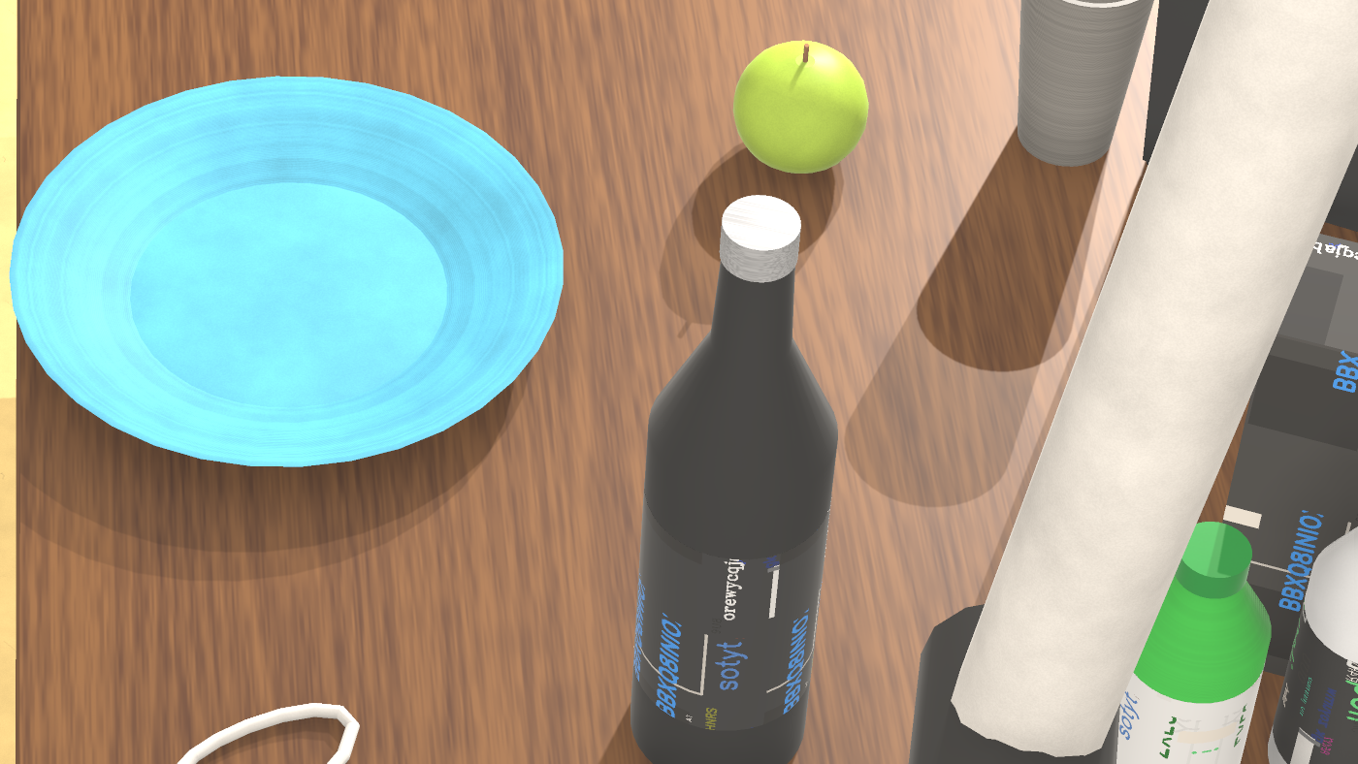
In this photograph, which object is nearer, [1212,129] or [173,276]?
[1212,129]

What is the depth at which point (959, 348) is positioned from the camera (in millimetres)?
1871

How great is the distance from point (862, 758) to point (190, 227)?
17.29 inches

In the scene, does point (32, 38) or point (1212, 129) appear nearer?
point (1212, 129)

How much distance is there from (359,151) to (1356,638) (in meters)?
0.578

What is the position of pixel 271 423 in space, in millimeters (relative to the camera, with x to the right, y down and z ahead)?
(-186, 19, 1806)

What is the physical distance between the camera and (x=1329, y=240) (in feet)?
5.373

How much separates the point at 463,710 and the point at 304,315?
0.804 feet

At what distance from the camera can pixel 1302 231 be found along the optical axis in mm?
1268

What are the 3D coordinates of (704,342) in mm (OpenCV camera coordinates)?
(10, -15, 1543)

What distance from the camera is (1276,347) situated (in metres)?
1.604

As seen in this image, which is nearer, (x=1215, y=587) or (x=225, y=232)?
(x=1215, y=587)

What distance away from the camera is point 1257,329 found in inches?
51.21

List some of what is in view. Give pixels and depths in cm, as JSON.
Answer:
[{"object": "bottle", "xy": [1199, 659], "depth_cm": 159.9}]

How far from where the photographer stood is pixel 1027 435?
183.4cm

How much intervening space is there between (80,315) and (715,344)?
0.428 metres

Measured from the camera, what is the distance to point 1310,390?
5.297 ft

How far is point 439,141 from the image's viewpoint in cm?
192.4
